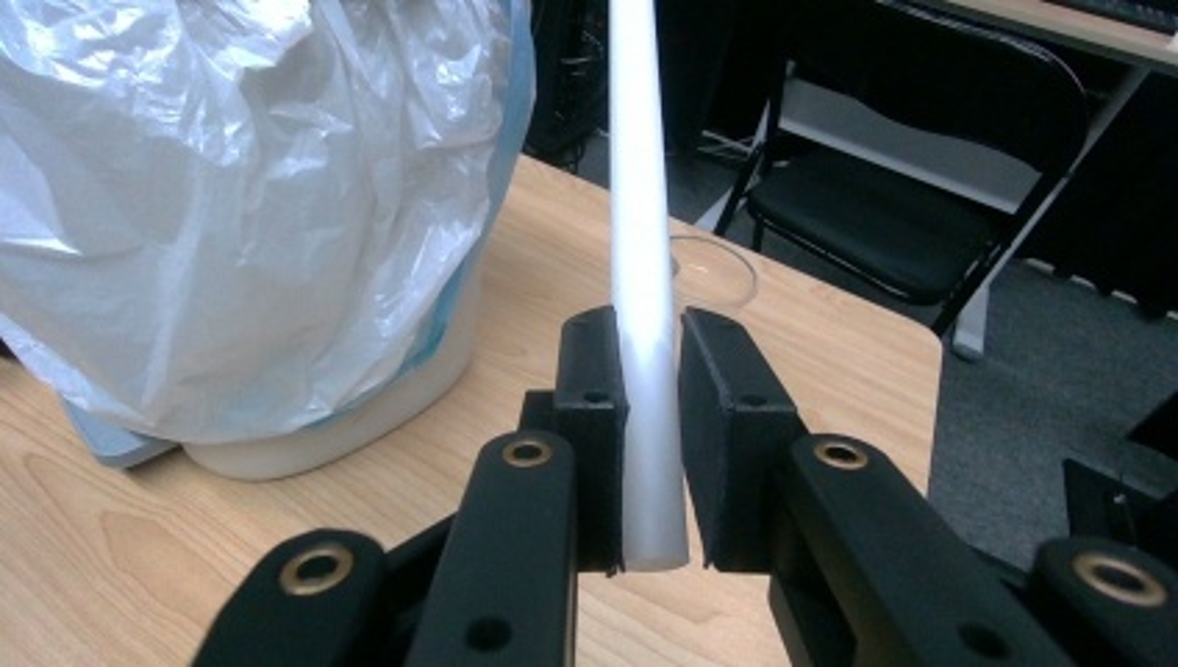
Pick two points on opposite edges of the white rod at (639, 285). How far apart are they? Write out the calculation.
Actual size ≈ 1.1 cm
Endpoints: (611, 287), (669, 284)
Size in pixels = sqrt((669 - 611)^2 + (287 - 284)^2) = 58 px
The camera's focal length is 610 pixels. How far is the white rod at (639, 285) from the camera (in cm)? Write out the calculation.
Distance = focal length * actual size / size in pixels = 610 * 1.1 / 58 = 11.6 cm
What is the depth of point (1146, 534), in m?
1.140
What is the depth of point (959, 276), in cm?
96.5
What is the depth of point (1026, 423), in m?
1.375
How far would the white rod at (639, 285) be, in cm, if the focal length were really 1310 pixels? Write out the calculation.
Distance = focal length * actual size / size in pixels = 1310 * 1.1 / 58 = 24.8 cm
